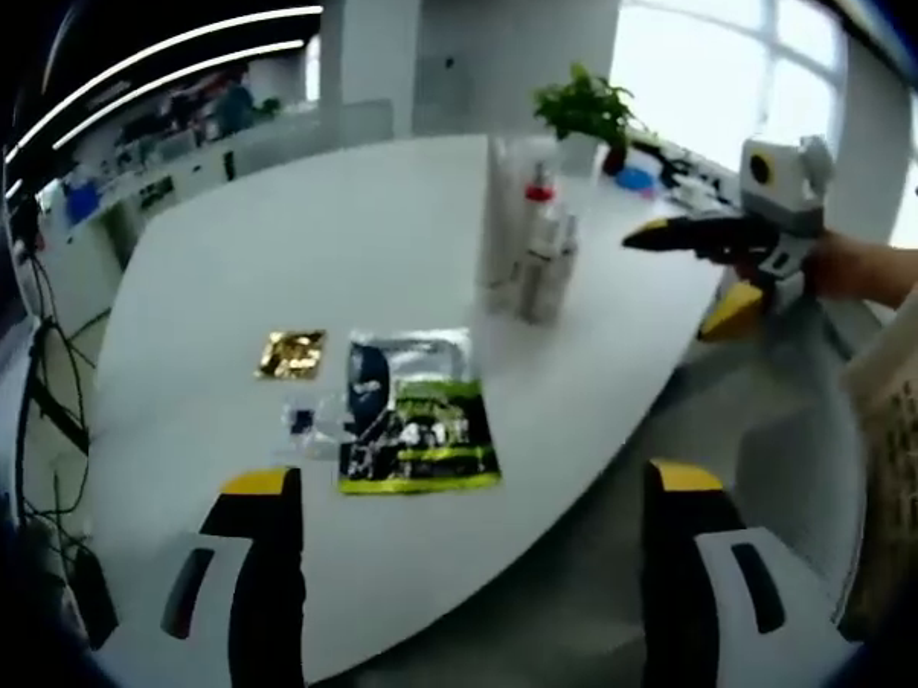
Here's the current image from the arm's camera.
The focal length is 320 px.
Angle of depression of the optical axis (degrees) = 46
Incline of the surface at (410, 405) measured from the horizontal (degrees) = 1
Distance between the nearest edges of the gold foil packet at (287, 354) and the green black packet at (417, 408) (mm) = 29
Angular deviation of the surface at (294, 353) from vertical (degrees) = 90
